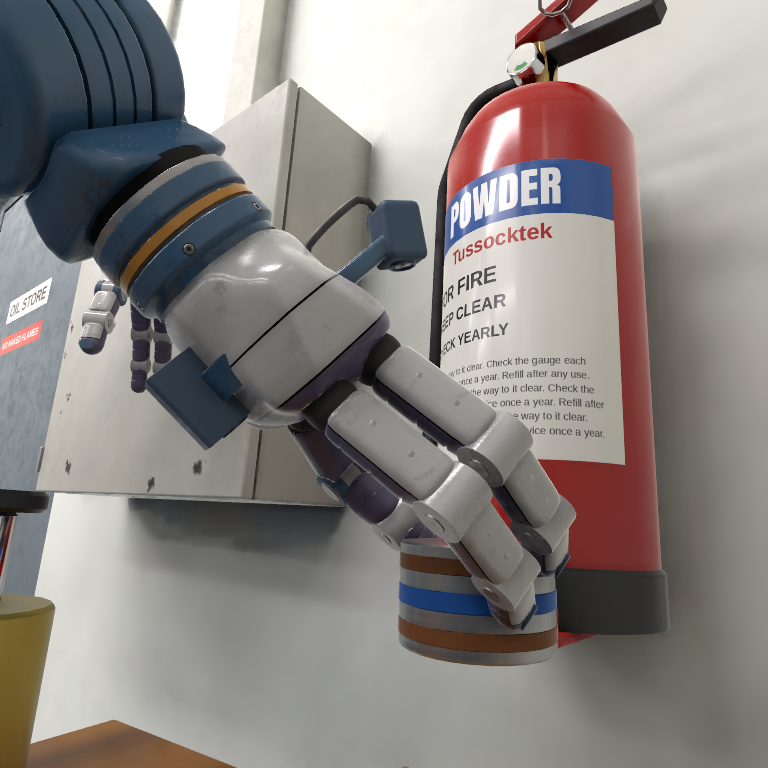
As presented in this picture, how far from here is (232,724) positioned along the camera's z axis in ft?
2.222

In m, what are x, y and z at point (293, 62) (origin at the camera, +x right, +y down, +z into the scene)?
(-0.152, -0.541, 0.931)

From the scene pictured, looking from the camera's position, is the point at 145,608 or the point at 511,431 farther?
the point at 145,608

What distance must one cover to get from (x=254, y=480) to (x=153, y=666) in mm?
466

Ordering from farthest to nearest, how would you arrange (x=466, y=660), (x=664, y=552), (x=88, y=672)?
1. (x=88, y=672)
2. (x=664, y=552)
3. (x=466, y=660)

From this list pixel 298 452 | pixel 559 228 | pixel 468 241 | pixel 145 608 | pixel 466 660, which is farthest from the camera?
pixel 145 608

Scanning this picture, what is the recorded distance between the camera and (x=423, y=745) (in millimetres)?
509

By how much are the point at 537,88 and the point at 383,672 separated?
536 millimetres

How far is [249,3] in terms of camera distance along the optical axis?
97.6 cm

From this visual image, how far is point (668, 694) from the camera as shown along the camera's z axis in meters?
0.395

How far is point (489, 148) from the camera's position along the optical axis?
39.1 cm

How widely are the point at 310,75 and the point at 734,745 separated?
3.169 ft

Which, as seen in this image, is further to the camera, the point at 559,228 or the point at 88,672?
the point at 88,672

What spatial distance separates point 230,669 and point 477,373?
56.5 centimetres

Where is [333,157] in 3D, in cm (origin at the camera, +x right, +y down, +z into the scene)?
(-6.2, -27.9, 68.2)

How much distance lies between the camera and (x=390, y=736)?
53.3cm

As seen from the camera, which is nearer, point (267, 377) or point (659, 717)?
point (267, 377)

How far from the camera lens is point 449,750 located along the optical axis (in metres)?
0.491

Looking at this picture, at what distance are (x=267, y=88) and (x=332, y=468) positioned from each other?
87.3cm

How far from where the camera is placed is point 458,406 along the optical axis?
17.4 cm

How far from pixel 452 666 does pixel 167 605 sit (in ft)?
1.647

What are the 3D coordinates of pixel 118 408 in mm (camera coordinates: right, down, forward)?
(-355, 33, 740)

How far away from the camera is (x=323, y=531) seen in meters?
0.649
